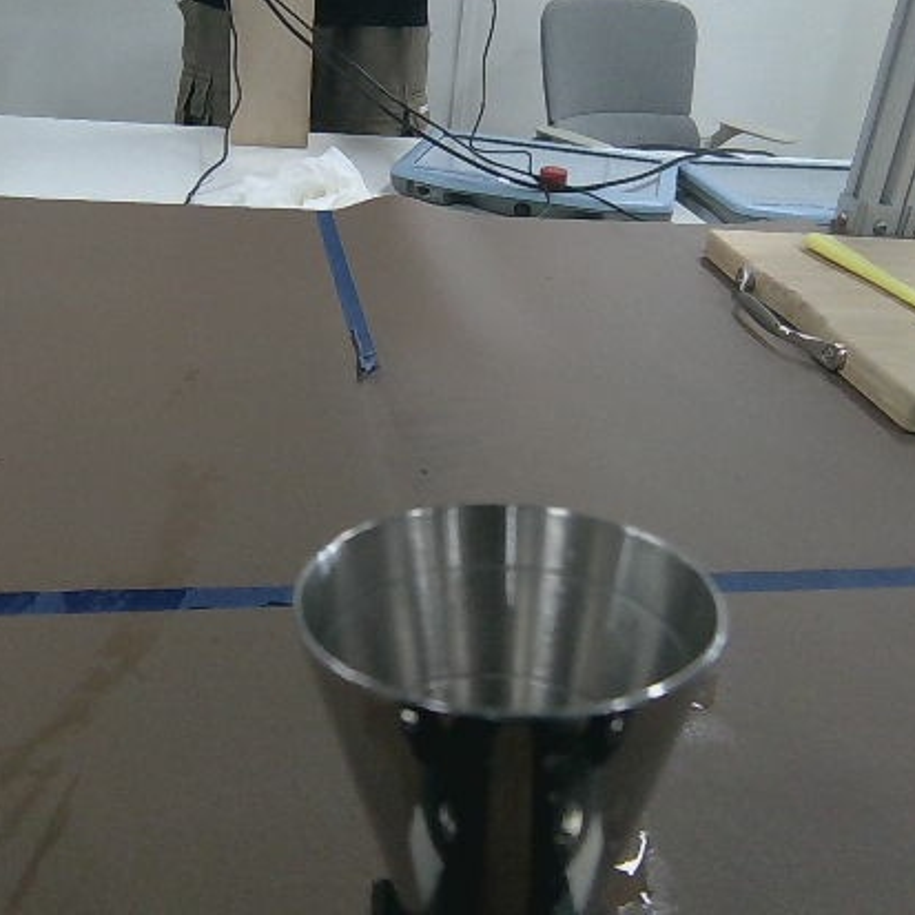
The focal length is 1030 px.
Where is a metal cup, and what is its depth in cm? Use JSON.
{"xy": [512, 654], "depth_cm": 21.0}
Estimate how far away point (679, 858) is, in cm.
24.0
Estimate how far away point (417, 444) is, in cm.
40.8
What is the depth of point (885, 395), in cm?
46.5
